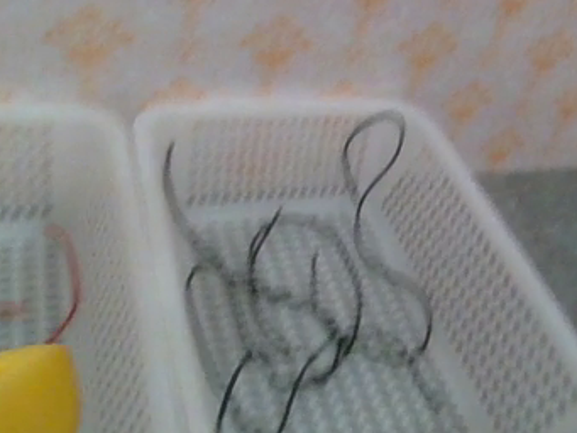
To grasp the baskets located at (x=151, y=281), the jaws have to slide left.
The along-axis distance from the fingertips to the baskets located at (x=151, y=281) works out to 25 cm.
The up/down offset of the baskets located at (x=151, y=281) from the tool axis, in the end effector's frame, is 18 cm down.
